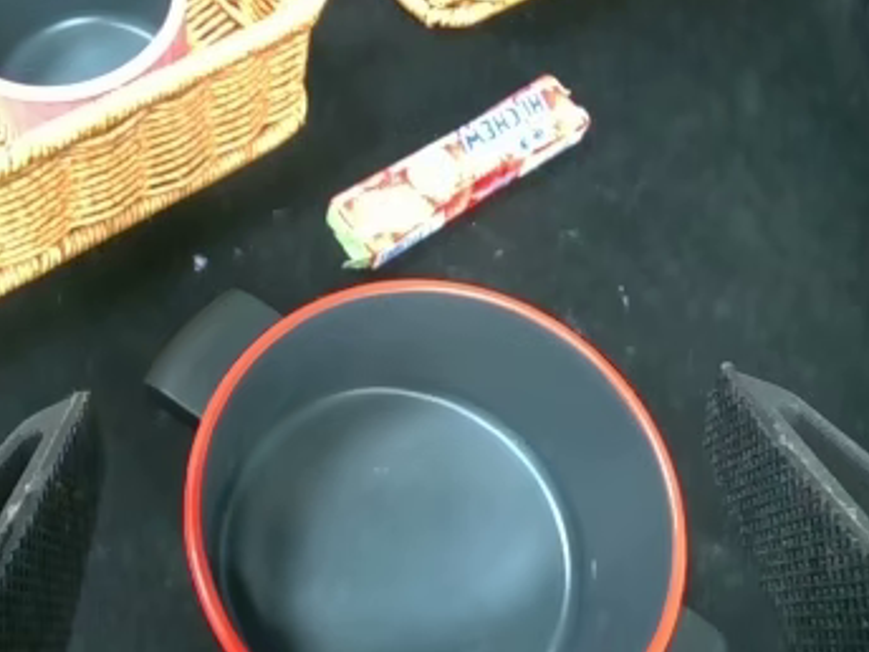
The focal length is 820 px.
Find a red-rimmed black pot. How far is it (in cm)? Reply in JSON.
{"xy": [435, 511], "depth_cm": 29.9}
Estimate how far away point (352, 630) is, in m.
0.281
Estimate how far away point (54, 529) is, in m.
0.099
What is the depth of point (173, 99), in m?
0.282
